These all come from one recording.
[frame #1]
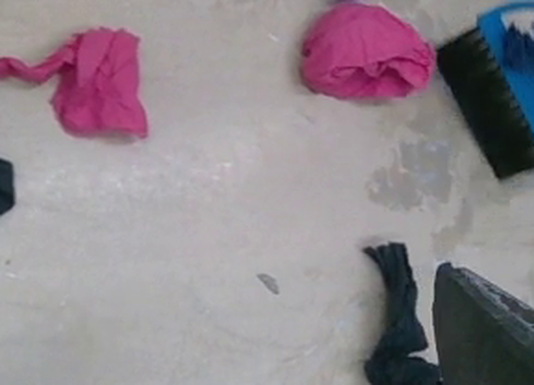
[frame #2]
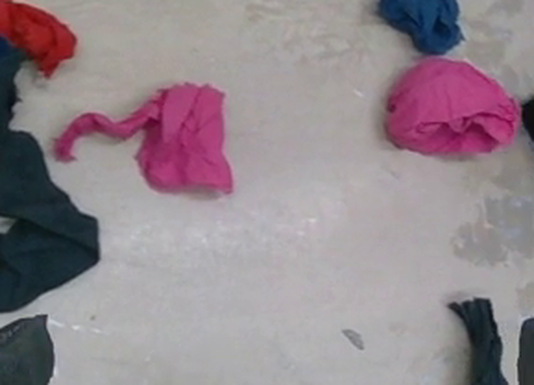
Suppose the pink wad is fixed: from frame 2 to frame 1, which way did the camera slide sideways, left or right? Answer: Right
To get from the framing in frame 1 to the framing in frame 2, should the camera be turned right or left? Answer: Left
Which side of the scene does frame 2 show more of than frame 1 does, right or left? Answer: Left
